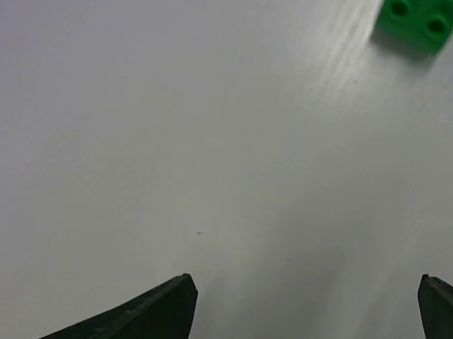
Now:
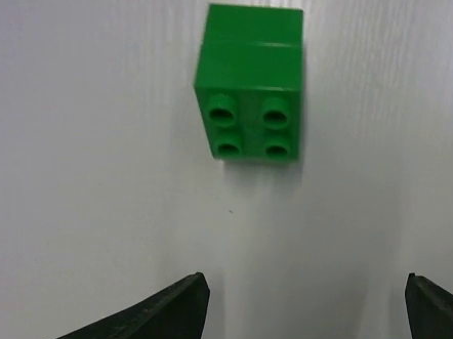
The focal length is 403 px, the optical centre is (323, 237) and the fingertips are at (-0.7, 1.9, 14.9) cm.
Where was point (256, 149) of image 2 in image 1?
[418, 20]
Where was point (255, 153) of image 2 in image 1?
[415, 22]
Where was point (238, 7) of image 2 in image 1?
out of view
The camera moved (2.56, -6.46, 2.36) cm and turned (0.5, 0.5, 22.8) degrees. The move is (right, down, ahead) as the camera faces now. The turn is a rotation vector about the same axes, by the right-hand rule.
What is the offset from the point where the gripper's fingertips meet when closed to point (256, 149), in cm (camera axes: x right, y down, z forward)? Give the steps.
In image 1: (418, 20)
Lens distortion: small
With the camera's turn undone = (418, 20) rotated by (-0.5, -0.5, -22.8) degrees = (324, 6)
Parallax in y = 6 − 149 = -143 px
Pixels from centre = 6 − 237 = -231 px
Depth = (focal length × move down − pixels from centre × move ahead) ÷ parallax = (403 × (-6.46) − (-231) × 2.36) ÷ (-143) = (-2603.38 − (-545.16)) ÷ (-143) = -2058.22 ÷ (-143) = 14.4 cm
Right of the camera = (x − centre x) × depth ÷ focal length = (256 − 323) × 14.4 ÷ 403 = -2.4 cm
Down from the camera = (y − centre y) × depth ÷ focal length = (149 − 237) × 14.4 ÷ 403 = -3.1 cm
Offset = (right, down, depth) − fingertips = (-2.4, -3.1, 14.4) − (-0.7, 1.9, 14.9) = (-1.7, -5.0, -0.5) cm
If I closed now, would that point be between the fingertips? no
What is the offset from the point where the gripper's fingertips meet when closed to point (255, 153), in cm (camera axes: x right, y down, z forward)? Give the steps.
In image 1: (415, 22)
Lens distortion: small
With the camera's turn undone = (415, 22) rotated by (-0.5, -0.5, -22.8) degrees = (322, 9)
Parallax in y = 9 − 153 = -144 px
Pixels from centre = 9 − 237 = -228 px
Depth = (focal length × move down − pixels from centre × move ahead) ÷ parallax = (403 × (-6.46) − (-228) × 2.36) ÷ (-144) = (-2603.38 − (-538.08)) ÷ (-144) = -2065.3 ÷ (-144) = 14.3 cm
Right of the camera = (x − centre x) × depth ÷ focal length = (255 − 323) × 14.3 ÷ 403 = -2.4 cm
Down from the camera = (y − centre y) × depth ÷ focal length = (153 − 237) × 14.3 ÷ 403 = -3.0 cm
Offset = (right, down, depth) − fingertips = (-2.4, -3.0, 14.3) − (-0.7, 1.9, 14.9) = (-1.7, -4.9, -0.6) cm
If I closed now, would that point be between the fingertips? no
